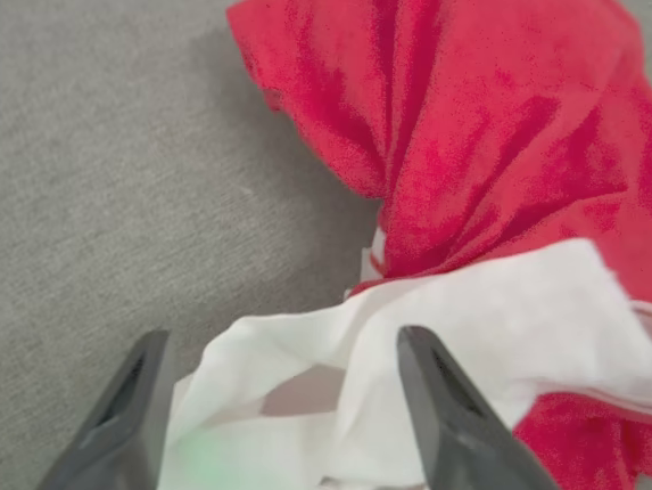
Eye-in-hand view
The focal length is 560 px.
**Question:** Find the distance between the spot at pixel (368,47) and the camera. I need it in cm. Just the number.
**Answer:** 18

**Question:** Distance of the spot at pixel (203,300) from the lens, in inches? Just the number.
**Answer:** 8

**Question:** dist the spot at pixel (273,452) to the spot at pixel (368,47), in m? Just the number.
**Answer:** 0.13

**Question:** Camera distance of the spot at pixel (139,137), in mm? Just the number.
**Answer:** 222

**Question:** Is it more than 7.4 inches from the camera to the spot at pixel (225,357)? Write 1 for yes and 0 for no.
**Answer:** 0

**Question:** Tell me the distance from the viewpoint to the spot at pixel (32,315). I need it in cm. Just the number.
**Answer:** 19

